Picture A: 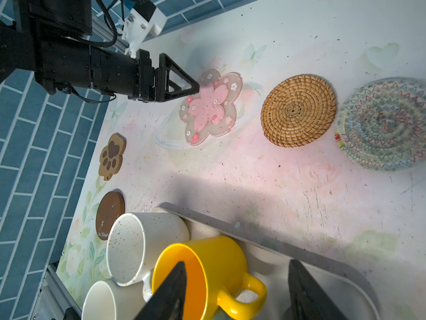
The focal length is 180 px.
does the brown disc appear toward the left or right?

Left

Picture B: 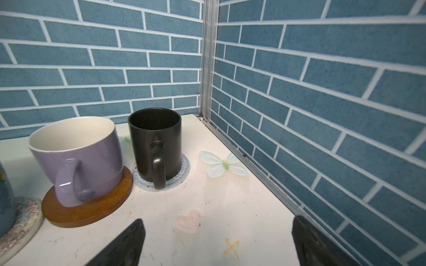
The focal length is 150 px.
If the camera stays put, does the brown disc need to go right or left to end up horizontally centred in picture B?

Right

